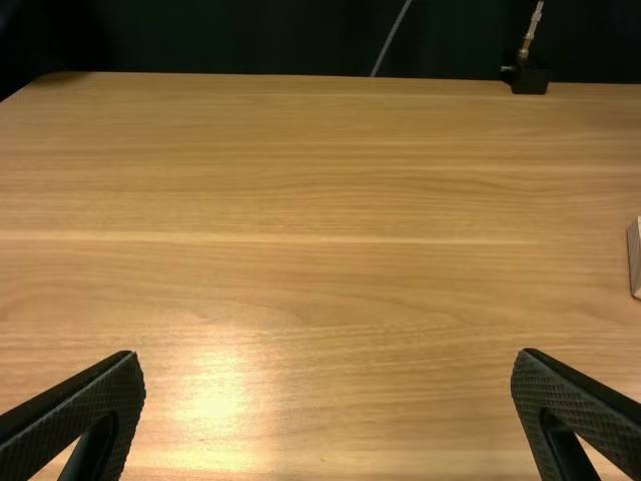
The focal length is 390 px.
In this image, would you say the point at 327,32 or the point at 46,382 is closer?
the point at 46,382

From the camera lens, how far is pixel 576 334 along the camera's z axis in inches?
9.87

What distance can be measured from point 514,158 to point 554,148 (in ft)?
0.19

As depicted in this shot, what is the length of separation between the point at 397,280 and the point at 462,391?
0.09m

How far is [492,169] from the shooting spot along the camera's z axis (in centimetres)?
39.5

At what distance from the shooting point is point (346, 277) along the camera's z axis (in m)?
0.28

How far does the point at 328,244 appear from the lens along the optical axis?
0.31m

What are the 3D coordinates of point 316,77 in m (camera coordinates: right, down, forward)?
(-0.010, -0.234, 0.569)

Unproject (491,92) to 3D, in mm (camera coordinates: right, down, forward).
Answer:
(232, -202, 540)

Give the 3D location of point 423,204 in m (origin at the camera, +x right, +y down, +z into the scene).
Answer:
(0.088, -0.030, 0.348)

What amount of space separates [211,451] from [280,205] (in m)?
0.20

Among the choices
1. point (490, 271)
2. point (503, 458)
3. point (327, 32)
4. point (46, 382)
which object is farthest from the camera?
point (327, 32)

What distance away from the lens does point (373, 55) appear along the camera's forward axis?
57.5 centimetres

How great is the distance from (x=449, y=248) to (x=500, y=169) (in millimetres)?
141

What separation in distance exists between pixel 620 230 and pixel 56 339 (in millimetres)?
431

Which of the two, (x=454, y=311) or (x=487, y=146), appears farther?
(x=487, y=146)

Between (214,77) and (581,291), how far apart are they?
0.52 m

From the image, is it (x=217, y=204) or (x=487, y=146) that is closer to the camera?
(x=217, y=204)

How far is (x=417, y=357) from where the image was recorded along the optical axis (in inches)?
9.31

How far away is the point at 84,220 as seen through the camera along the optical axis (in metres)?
0.32

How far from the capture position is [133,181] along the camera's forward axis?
36.6cm

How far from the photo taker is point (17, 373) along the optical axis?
223 millimetres

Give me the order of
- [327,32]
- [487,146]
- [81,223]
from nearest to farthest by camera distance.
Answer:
[81,223] < [487,146] < [327,32]
